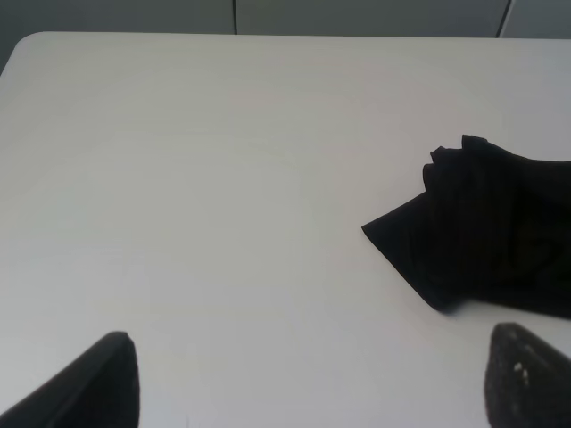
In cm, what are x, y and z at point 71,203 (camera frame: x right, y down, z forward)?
(-19.8, -1.2, 49.4)

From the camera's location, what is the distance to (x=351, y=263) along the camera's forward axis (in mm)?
468

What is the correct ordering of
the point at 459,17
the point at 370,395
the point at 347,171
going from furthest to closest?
the point at 459,17, the point at 347,171, the point at 370,395

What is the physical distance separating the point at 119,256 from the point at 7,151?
17.8cm

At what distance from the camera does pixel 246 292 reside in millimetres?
444

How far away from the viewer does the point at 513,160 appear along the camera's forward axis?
0.458 m

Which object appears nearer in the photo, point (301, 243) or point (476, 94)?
point (301, 243)

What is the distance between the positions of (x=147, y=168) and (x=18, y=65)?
0.754 ft

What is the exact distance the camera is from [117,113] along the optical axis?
1.886ft

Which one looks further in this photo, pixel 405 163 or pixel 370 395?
pixel 405 163

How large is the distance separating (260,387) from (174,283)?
114 millimetres

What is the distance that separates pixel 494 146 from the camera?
463mm

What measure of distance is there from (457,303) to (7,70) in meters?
0.539

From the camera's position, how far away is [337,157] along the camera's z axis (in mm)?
553

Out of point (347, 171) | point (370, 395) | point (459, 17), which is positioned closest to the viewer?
point (370, 395)

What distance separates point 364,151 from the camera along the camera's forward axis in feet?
1.842

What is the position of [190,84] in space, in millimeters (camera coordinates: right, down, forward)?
(-114, -151, 614)

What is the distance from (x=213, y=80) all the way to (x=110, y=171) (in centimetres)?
17.3

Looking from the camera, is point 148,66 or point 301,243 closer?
point 301,243

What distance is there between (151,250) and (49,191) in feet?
0.393

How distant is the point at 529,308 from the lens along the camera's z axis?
0.434 m

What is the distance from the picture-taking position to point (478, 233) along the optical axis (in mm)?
434

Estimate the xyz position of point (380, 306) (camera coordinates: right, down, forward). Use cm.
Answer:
(7.3, 7.2, 44.1)
